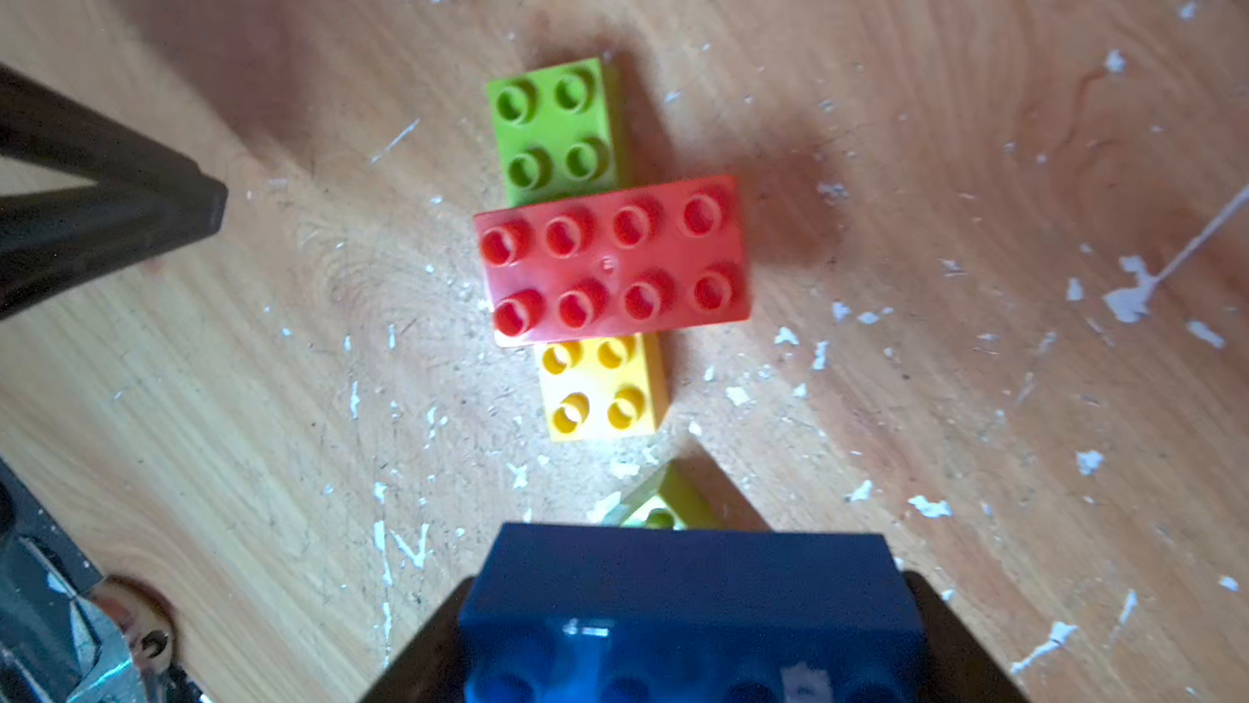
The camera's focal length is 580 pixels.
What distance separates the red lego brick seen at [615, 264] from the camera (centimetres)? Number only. 13.4
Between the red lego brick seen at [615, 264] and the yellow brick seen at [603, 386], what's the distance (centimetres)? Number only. 4.1
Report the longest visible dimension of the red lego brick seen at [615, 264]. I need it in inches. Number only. 2.5
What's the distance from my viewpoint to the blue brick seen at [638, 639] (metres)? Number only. 0.070
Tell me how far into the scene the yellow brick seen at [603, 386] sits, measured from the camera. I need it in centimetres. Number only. 16.0
